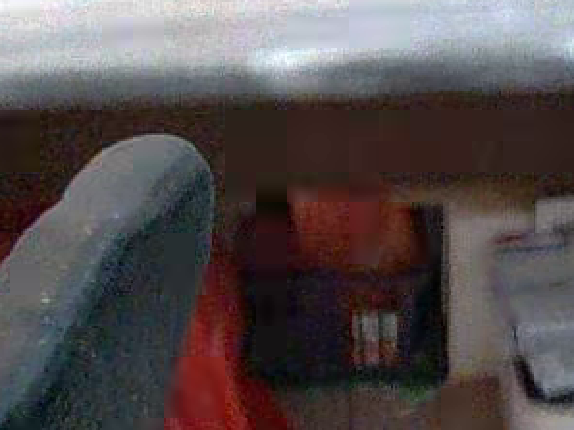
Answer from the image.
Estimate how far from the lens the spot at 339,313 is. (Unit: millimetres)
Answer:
About 1061 mm.
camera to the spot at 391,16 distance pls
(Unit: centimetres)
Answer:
About 37.4 cm.
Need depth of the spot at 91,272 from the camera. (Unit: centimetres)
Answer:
About 7.3 cm.
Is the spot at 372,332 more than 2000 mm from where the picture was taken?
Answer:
No.
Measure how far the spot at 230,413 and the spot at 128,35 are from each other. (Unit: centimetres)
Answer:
About 38.0 cm.
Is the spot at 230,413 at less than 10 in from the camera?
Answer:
No.
